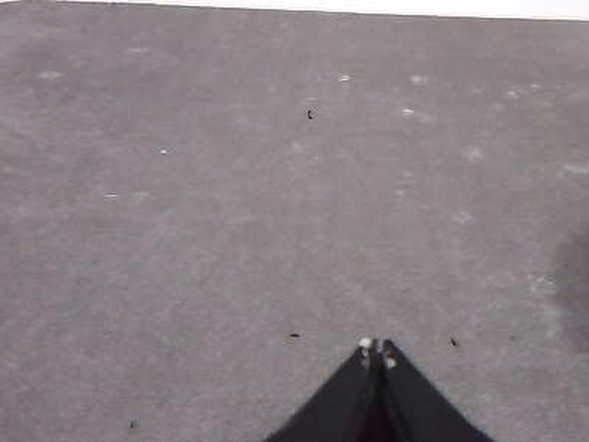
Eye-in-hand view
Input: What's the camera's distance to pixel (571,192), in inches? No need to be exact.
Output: It's about 16 inches away.
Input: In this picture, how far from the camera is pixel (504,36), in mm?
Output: Its depth is about 669 millimeters.
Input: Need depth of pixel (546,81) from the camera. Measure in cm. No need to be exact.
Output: About 57 centimeters.
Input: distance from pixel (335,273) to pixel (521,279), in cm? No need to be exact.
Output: I get 10 centimeters.
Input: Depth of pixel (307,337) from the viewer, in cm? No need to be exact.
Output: It's roughly 31 centimeters from the lens.
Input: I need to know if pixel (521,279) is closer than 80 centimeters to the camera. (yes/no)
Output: Yes.
